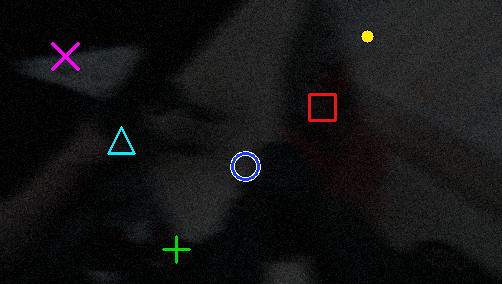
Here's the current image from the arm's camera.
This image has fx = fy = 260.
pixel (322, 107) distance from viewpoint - 4.7 inches.
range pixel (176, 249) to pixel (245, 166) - 10.0 inches.
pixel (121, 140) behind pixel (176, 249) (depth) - 8.4 inches.
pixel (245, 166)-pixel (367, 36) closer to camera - Pixel (367, 36).
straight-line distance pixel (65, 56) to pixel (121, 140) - 3.7 inches.
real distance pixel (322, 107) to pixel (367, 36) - 6.6 inches.
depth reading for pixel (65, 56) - 8.2 inches.
